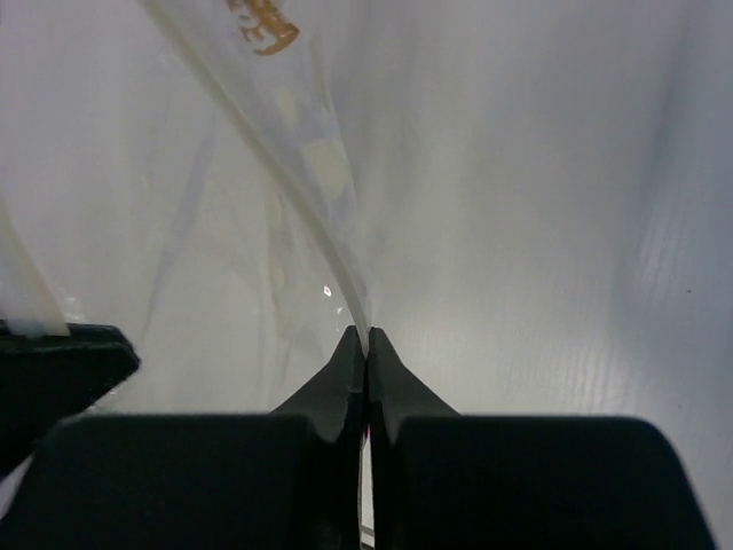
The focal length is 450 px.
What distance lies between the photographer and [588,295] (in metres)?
0.267

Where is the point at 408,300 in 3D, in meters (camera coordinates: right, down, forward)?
(0.027, 0.015, 0.322)

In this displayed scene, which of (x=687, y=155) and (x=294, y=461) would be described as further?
(x=687, y=155)

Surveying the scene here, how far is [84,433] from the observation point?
0.033m

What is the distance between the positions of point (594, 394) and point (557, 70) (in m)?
0.194

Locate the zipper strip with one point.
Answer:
[300,201]

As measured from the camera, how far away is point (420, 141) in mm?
297

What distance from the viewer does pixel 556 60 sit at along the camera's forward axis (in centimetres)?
25.3

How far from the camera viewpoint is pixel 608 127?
24.7 cm

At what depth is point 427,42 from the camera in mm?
284

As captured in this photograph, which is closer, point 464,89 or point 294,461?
point 294,461

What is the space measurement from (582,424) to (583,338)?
0.266 meters

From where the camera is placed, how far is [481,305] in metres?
0.298

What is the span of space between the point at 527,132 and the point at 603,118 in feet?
0.133

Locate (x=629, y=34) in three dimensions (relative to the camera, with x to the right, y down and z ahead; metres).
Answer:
(0.137, -0.130, 0.236)

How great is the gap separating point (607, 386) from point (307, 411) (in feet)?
0.820

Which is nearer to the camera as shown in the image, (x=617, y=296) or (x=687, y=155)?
(x=687, y=155)

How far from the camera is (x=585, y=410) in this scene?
0.279 meters
